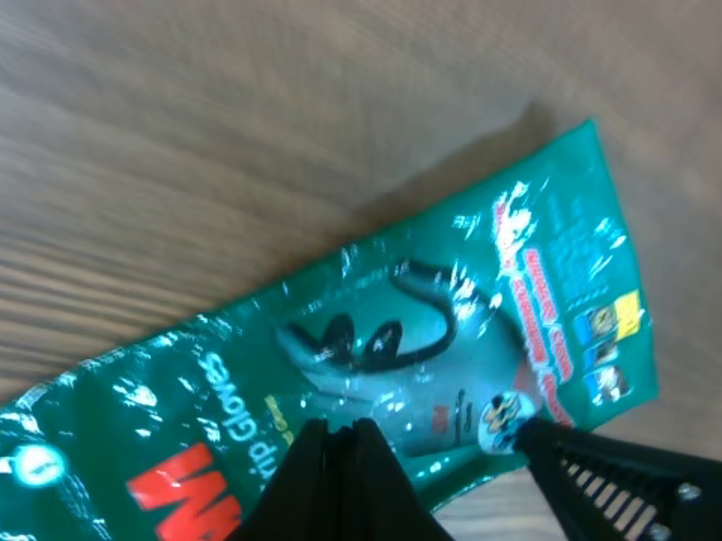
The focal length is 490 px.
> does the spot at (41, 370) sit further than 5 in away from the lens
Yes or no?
yes
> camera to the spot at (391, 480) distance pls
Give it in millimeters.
about 68 mm
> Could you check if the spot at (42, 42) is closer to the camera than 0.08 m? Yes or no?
no
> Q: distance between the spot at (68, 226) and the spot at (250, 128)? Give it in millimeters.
about 67 mm
